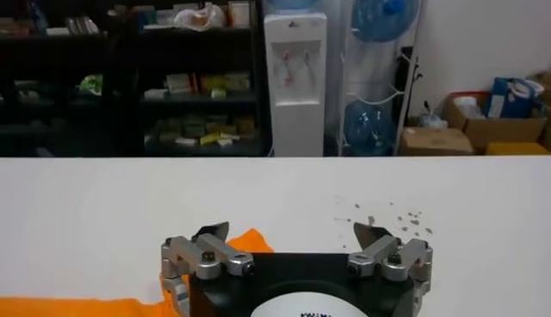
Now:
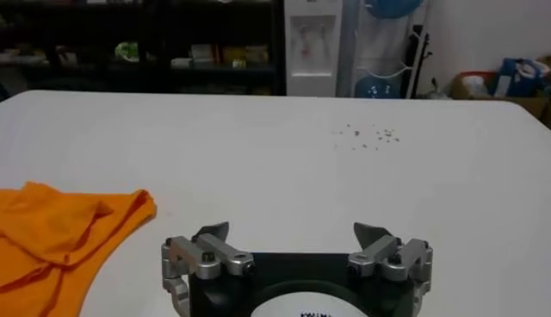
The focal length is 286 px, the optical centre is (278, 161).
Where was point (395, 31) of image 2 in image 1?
[382, 53]
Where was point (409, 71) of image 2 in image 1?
[401, 97]
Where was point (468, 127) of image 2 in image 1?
[519, 202]
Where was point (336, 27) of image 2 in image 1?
[321, 53]
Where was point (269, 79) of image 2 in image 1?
[251, 108]
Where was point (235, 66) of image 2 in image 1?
[214, 97]
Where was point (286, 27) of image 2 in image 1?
[267, 54]
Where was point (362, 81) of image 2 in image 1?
[352, 106]
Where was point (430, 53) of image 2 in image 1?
[420, 75]
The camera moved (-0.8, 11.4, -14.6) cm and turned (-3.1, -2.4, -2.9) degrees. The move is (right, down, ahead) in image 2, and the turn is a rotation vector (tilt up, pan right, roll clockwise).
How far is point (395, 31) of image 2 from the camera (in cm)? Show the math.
In image 1: (382, 53)
Lens distortion: small
Without the rotation = (382, 53) rotated by (3.1, 2.4, 2.9) degrees = (404, 39)
Parallax in x = 404 - 395 = 9 px, too small to triangulate
Depth by eye: about 175.7 cm
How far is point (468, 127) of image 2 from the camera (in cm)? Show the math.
In image 1: (519, 202)
Lens distortion: small
Without the rotation = (519, 202) rotated by (3.1, 2.4, 2.9) degrees = (536, 200)
Parallax in y = 200 - 127 = 73 px
Pixels from centre = 200 - 161 = 39 px
Depth = (focal length * move down - pixels from centre * move ahead) / parallax = (286 * 11.4 - 39 * (-14.6)) / 73 = (3260.4 - (-569.4)) / 73 = 3829.8 / 73 = 52.5 cm
